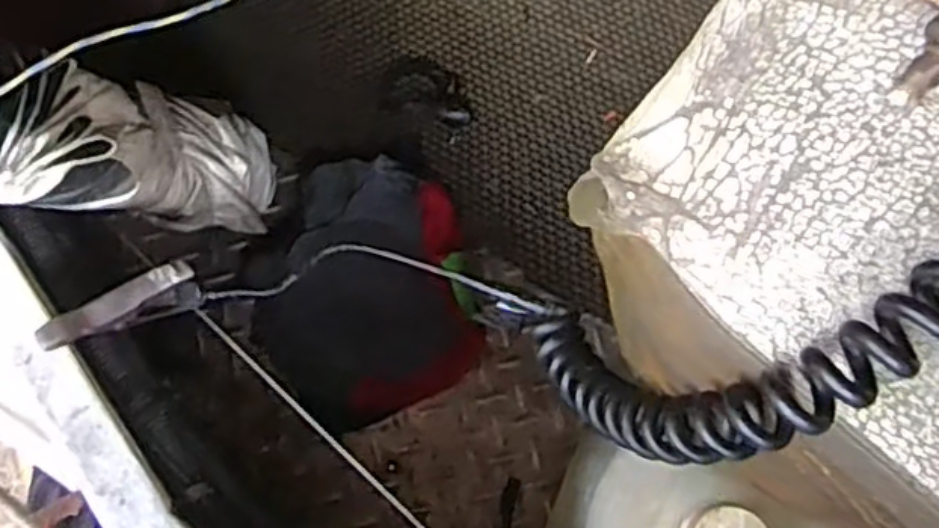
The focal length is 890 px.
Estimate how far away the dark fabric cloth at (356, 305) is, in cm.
58.5
